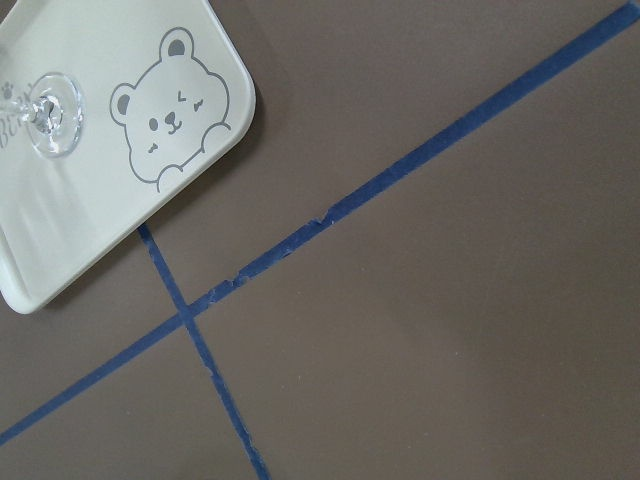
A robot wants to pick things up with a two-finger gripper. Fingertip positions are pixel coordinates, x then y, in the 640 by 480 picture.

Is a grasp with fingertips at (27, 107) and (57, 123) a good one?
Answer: Yes

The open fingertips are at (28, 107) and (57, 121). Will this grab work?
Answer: Yes

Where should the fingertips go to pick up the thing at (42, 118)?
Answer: [[21, 102], [65, 127]]

